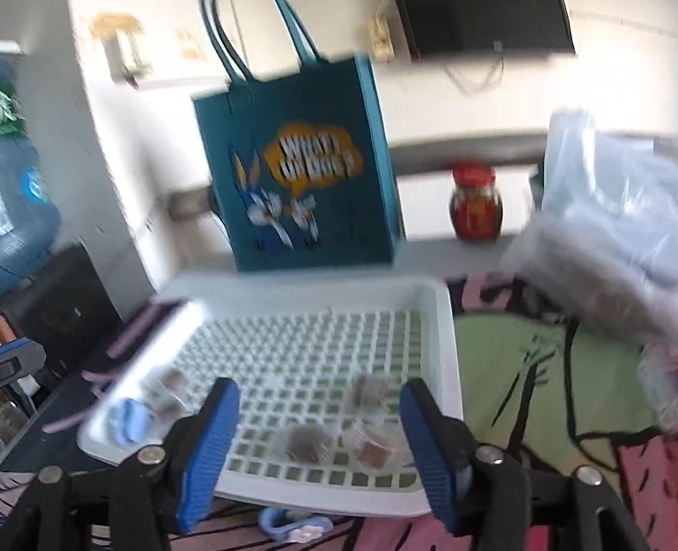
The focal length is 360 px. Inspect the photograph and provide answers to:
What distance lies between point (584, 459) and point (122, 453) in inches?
13.38

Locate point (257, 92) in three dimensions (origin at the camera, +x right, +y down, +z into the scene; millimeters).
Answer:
(-111, -259, 454)

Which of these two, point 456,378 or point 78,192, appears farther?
point 78,192

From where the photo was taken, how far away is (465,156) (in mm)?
512

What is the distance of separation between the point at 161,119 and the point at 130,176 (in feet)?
0.514

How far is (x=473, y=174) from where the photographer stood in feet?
1.603

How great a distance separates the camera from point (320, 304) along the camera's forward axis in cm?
39.9

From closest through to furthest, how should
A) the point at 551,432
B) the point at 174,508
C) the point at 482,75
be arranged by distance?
1. the point at 174,508
2. the point at 551,432
3. the point at 482,75

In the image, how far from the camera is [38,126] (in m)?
0.461

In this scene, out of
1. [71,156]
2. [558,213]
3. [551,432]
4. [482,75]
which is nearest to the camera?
[551,432]

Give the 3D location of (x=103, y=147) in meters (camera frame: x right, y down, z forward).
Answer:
(-0.386, -0.219, 0.481)

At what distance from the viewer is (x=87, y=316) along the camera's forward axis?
517mm

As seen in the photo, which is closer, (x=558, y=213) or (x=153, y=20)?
(x=558, y=213)

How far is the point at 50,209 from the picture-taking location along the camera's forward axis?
0.457 m

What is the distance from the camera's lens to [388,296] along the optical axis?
1.233ft

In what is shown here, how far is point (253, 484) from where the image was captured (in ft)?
0.619

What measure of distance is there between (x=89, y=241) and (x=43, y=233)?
0.442 feet

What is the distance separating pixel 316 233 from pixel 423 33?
46.77 inches

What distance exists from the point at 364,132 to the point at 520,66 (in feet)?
4.219

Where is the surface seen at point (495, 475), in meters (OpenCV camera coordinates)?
(0.036, 0.044, 0.067)

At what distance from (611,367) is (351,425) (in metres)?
0.228

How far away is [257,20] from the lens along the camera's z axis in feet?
3.393

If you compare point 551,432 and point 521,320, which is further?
point 521,320
